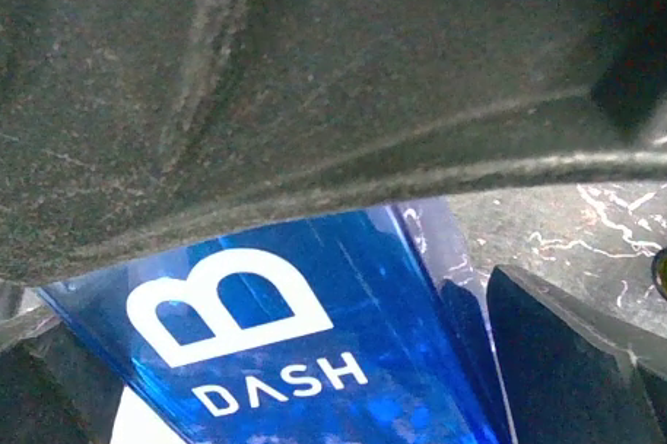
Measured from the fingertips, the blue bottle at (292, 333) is 4.9 centimetres away.
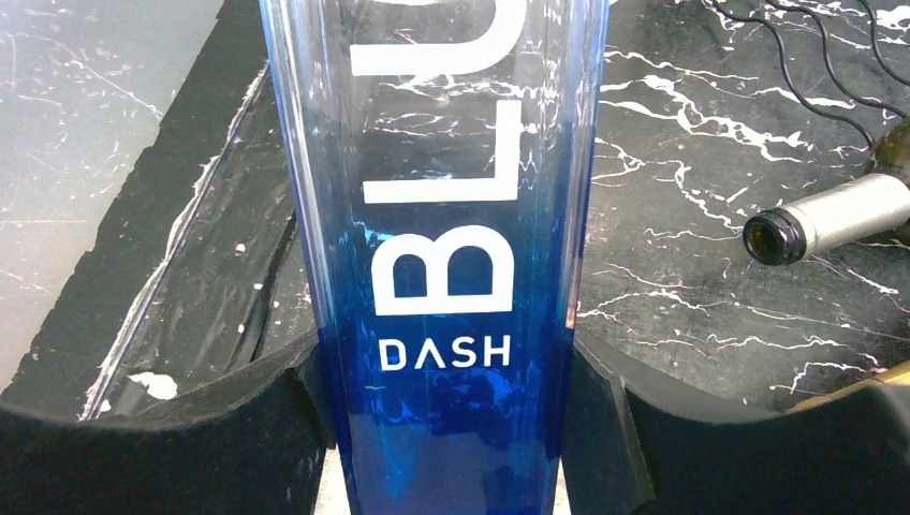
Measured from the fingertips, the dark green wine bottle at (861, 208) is 21.1 centimetres away.
